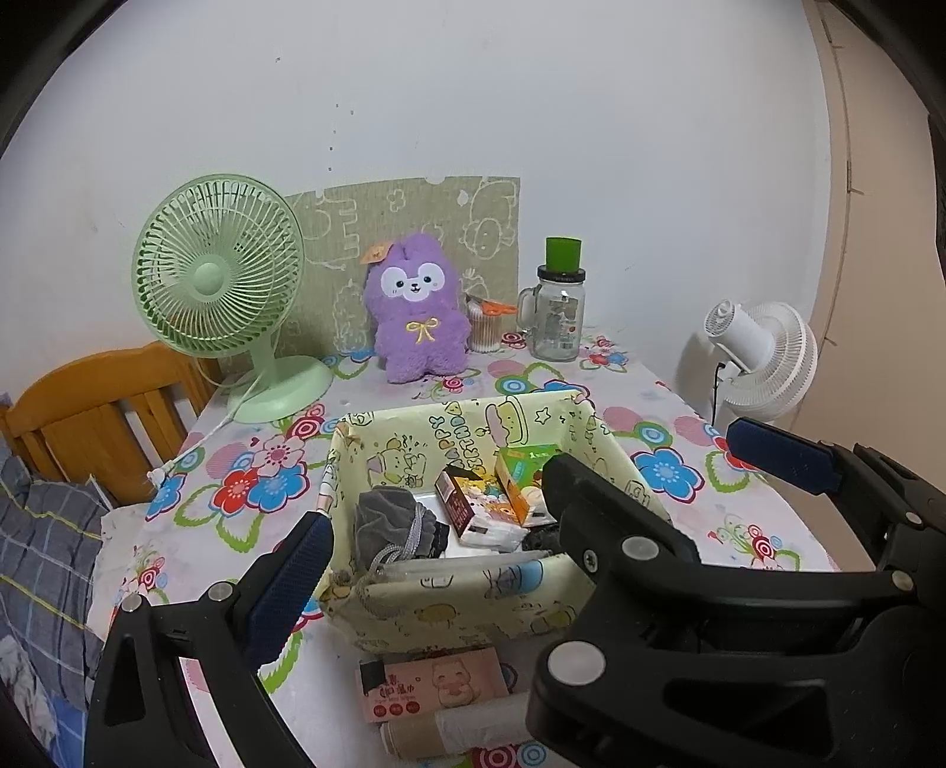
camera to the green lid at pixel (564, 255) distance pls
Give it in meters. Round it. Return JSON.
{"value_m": 0.47}

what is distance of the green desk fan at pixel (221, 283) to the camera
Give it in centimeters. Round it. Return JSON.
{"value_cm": 29}

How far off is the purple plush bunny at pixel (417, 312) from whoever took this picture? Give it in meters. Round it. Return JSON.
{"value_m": 0.47}

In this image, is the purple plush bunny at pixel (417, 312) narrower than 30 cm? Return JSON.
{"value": true}

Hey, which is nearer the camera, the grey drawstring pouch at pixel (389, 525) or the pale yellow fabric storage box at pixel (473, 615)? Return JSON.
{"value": "pale yellow fabric storage box"}

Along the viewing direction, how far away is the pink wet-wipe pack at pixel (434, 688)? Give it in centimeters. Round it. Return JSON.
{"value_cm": 18}

